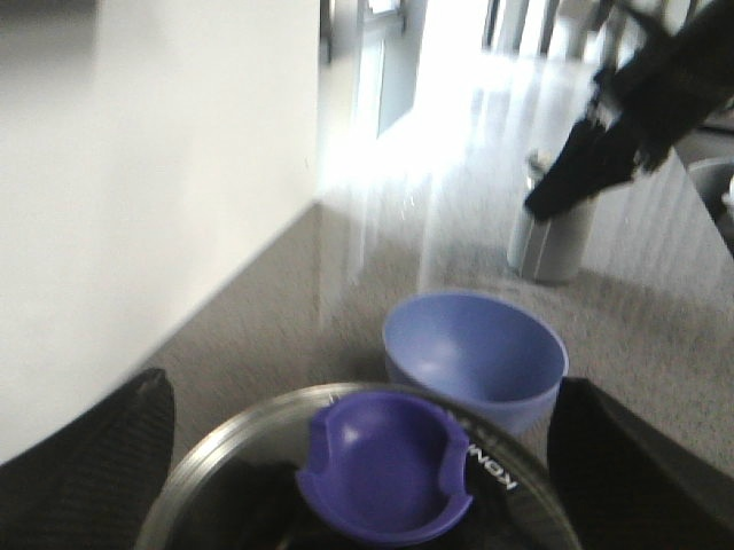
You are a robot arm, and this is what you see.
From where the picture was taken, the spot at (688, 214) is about 908 mm away.
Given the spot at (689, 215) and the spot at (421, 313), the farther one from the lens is the spot at (689, 215).
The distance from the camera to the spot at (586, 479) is 100 mm.
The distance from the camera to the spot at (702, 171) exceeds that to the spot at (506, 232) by 323 mm.
